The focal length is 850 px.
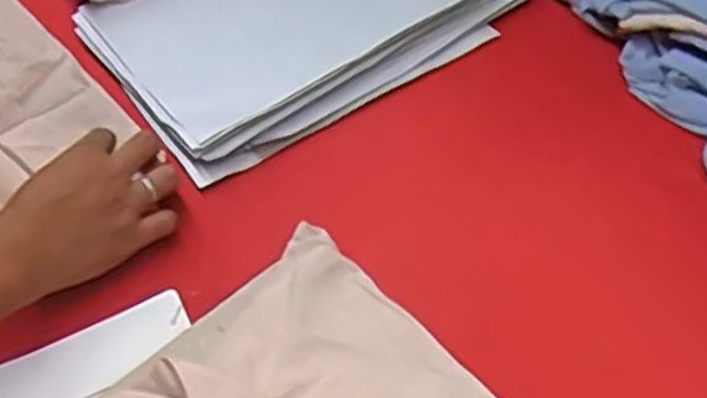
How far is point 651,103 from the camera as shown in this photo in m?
0.589

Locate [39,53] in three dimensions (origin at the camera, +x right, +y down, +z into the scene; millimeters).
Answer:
(-245, -113, 646)

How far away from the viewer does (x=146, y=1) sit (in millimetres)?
698

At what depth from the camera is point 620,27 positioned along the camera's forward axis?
1.970 feet

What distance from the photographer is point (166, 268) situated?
1.722 ft

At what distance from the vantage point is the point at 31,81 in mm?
620

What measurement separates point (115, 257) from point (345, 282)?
14.5 cm

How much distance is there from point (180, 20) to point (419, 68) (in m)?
0.207

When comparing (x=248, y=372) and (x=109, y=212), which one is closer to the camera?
(x=248, y=372)

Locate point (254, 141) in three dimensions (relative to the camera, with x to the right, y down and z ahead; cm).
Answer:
(-6.9, -3.9, 58.6)

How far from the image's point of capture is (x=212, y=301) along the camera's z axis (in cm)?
52.0

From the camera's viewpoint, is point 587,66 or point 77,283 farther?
point 587,66

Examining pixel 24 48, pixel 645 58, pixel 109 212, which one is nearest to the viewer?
pixel 109 212

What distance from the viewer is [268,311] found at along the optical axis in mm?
497

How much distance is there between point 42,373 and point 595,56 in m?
0.428

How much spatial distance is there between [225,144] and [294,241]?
0.099 m

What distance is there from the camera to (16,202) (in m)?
0.497

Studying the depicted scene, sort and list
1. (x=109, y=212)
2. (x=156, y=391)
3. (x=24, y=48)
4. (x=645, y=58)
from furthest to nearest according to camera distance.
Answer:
(x=24, y=48) → (x=645, y=58) → (x=109, y=212) → (x=156, y=391)

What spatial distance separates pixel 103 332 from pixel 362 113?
23.4cm

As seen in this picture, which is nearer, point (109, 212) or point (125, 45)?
point (109, 212)

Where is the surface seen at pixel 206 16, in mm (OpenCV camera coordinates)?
(-121, -149, 693)

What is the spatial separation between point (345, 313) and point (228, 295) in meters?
0.077

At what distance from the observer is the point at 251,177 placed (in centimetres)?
58.1
